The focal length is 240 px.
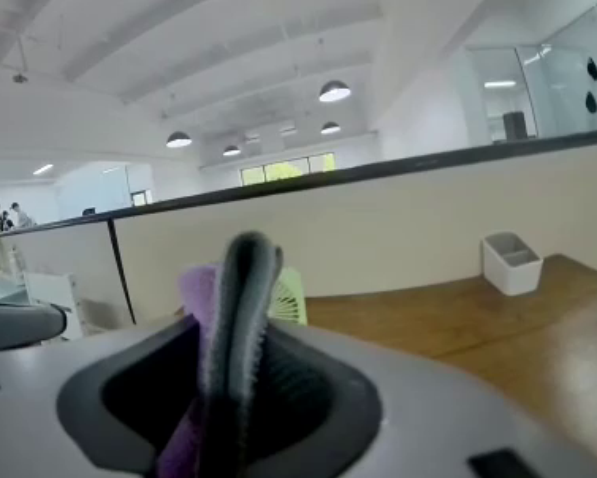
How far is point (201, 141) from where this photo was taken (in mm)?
6013

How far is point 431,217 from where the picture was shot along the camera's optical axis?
0.536 m

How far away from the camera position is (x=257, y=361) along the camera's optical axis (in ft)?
0.288

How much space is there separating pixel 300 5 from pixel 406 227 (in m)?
4.251

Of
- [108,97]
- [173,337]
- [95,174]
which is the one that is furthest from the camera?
[95,174]

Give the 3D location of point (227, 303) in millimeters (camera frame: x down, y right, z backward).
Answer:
(25, -26, -89)

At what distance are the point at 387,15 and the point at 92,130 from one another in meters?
5.916

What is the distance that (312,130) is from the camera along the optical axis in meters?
5.971

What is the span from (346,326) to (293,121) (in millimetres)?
6350

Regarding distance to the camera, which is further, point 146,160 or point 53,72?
point 146,160

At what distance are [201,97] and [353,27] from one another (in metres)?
3.567

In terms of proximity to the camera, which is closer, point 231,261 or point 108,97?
point 231,261

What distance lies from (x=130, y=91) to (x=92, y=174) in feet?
7.828

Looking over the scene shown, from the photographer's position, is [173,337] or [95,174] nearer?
[173,337]

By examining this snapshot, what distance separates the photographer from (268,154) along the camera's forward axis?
6.100 metres

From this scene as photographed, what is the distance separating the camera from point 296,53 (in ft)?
12.939

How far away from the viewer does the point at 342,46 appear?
4035 mm

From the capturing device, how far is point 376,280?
0.578m

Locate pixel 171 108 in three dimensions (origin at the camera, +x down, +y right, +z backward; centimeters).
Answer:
(-303.3, -283.4, -444.3)

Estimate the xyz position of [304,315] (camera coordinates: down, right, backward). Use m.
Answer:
(0.114, 0.012, -0.365)

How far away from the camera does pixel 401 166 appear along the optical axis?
52.6cm

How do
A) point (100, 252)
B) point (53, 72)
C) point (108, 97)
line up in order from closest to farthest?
1. point (100, 252)
2. point (53, 72)
3. point (108, 97)

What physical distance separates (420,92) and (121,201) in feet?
20.932
